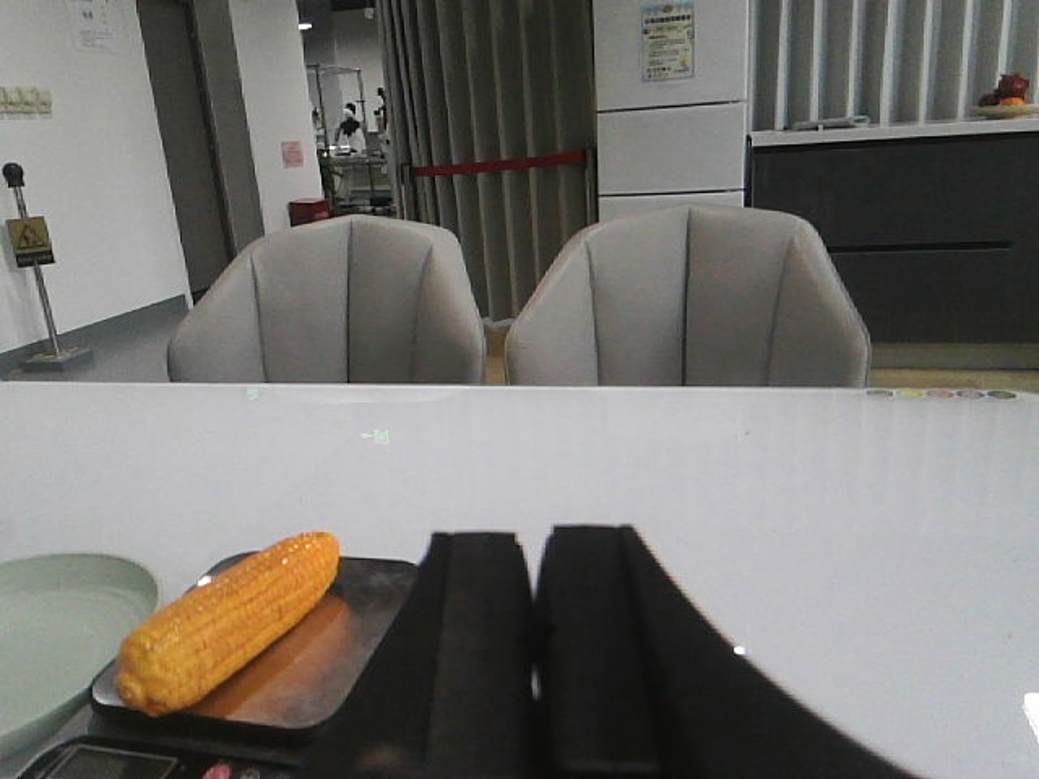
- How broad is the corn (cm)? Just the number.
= 4.3
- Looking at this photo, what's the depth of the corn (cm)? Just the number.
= 37.5
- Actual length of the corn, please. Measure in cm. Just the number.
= 13.1
